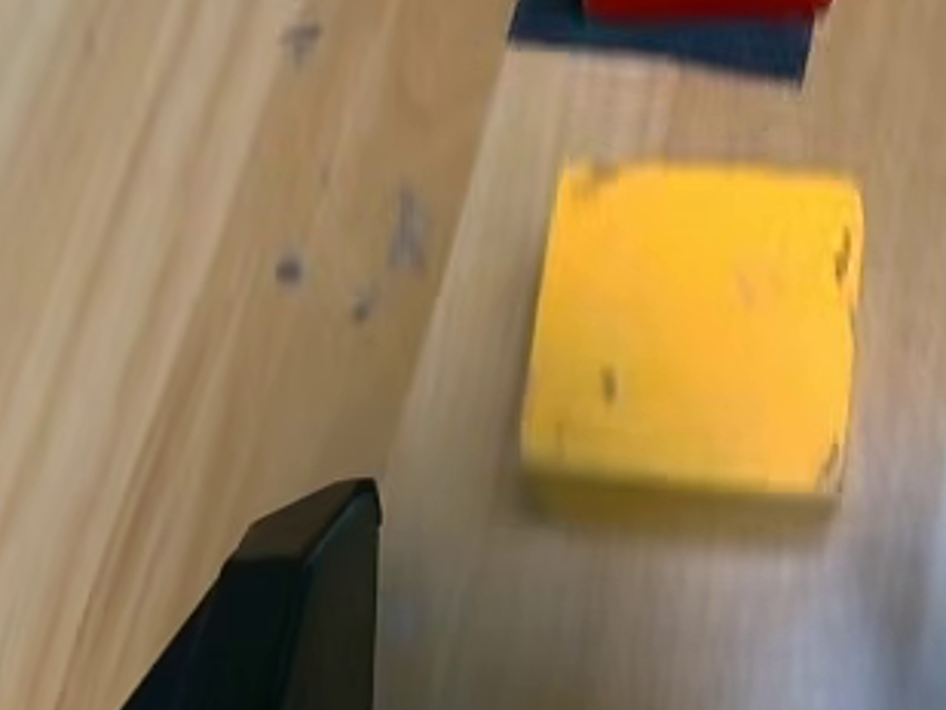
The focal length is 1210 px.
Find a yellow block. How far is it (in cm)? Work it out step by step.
Location: (696, 313)
Edge pixels: (680, 488), (704, 165)
Span in pixels = sqrt((704 - 680)**2 + (488 - 165)**2) = 324 px
Real span ~ 4.2 cm
Depth = focal length * real span / span in pixels = 1210 * 4.2 / 324 = 15.7 cm
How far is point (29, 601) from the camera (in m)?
0.179
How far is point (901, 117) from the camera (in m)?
0.187
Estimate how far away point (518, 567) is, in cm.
17.4
